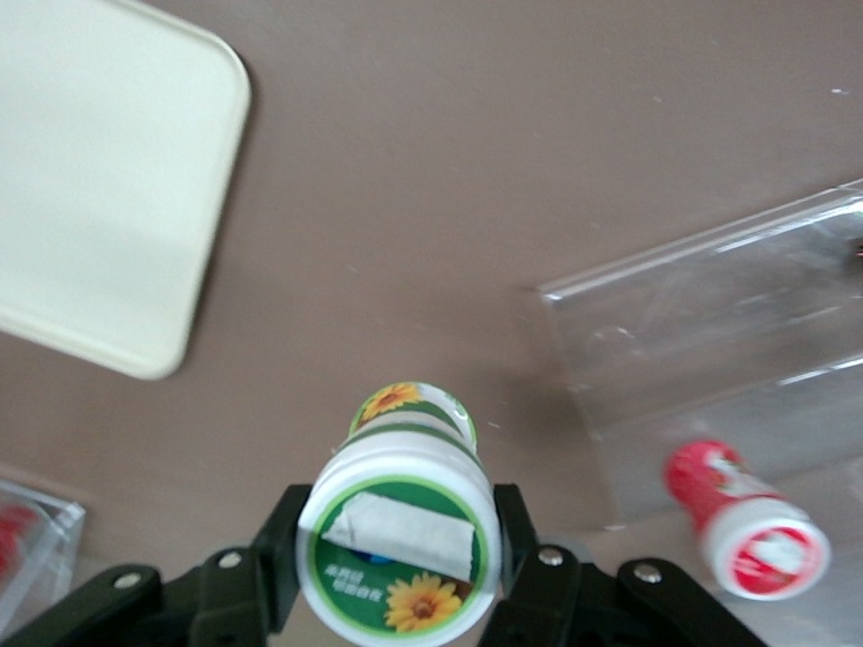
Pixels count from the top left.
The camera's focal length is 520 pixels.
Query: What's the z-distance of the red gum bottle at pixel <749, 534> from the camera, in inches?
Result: 10.5 in
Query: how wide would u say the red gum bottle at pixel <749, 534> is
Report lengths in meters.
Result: 0.056 m
